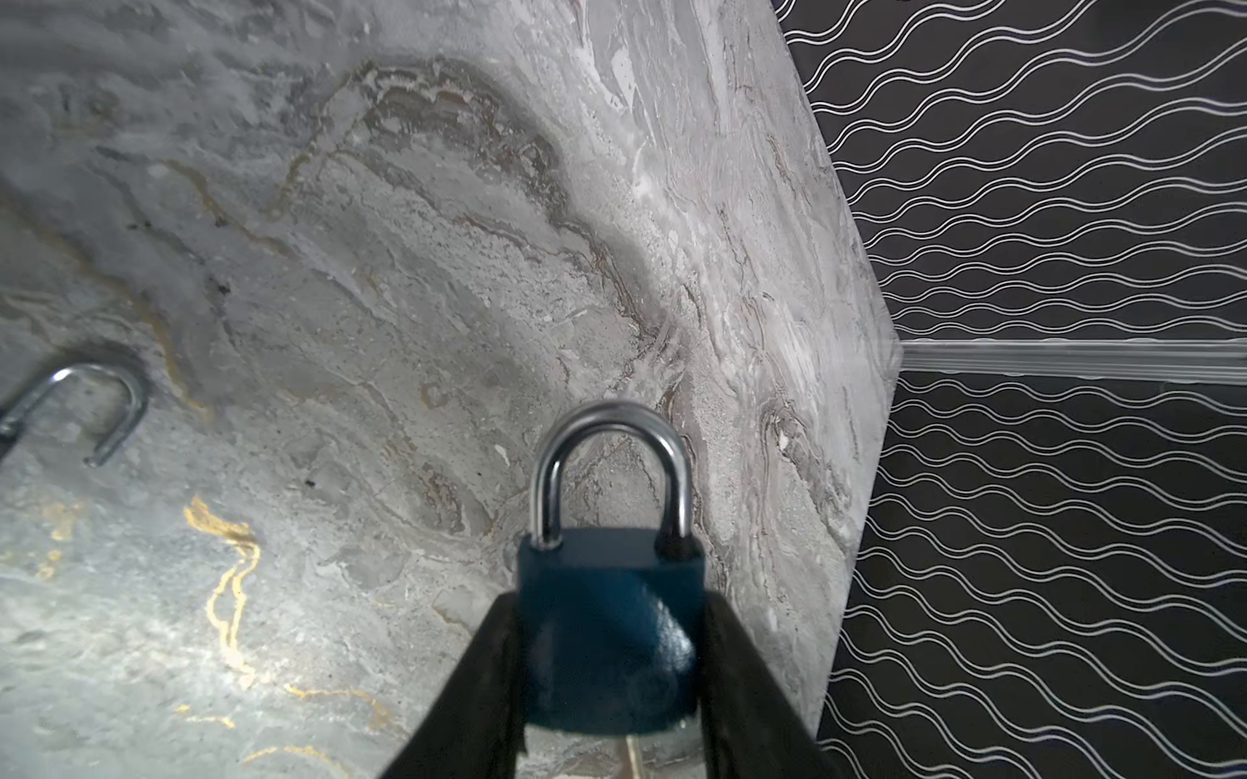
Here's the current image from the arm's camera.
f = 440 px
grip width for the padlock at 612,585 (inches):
1.4
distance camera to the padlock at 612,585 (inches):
3.2
